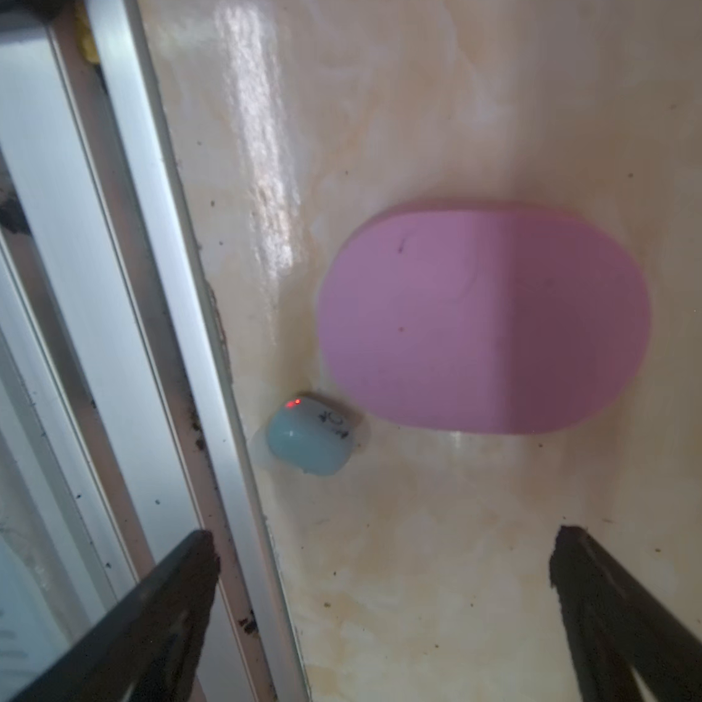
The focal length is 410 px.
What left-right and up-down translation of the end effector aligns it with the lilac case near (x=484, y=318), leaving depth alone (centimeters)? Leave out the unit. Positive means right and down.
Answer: 1.8, -5.5
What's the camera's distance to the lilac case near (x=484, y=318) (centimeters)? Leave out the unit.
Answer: 7.3
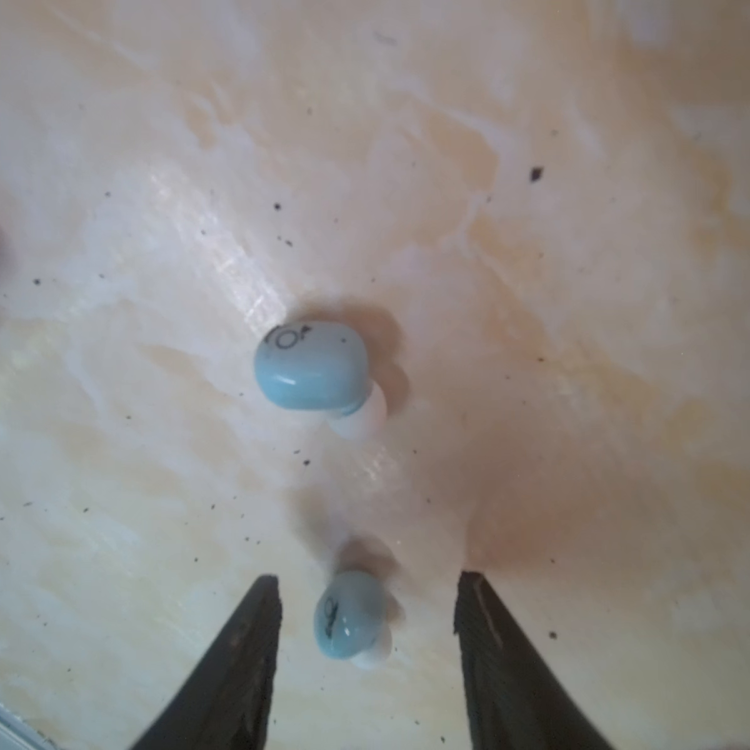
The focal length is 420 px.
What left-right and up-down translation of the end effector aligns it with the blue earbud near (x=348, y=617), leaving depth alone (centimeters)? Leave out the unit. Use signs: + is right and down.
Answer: -0.5, 0.8
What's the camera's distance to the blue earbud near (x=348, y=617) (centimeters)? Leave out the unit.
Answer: 10.1
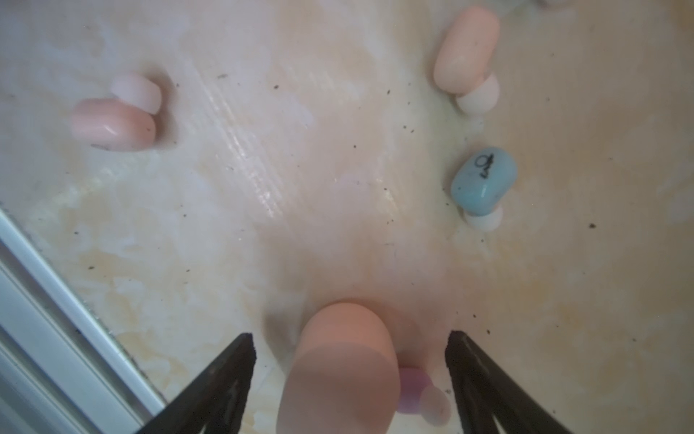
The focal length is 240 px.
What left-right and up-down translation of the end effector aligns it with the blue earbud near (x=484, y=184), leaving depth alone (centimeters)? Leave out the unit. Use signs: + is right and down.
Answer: 4.2, -6.0
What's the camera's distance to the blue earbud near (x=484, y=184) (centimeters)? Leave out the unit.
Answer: 7.7
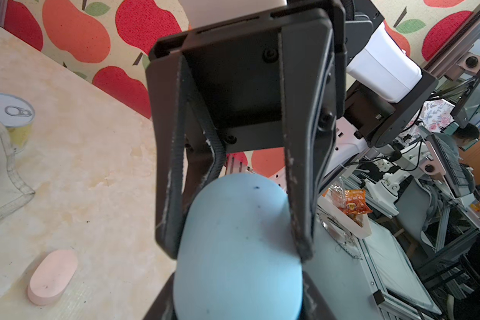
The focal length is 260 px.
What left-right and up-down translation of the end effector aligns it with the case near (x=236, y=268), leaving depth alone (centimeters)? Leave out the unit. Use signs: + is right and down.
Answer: -0.1, -2.3
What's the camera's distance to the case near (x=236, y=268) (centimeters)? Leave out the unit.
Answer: 7.4
